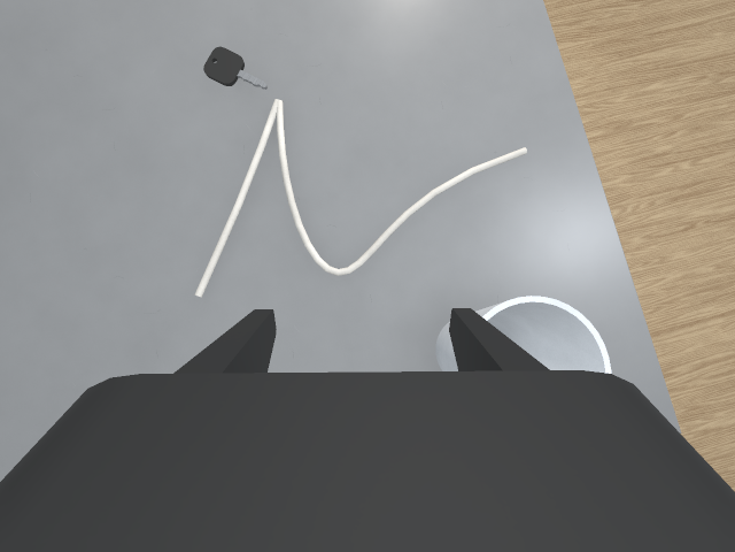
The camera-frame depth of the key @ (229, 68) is 275 mm.
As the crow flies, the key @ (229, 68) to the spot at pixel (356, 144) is 115 mm.
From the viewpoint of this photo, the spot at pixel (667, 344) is 1103 mm away.
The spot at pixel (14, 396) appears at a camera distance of 250 mm.
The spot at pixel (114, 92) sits 273 mm from the camera.
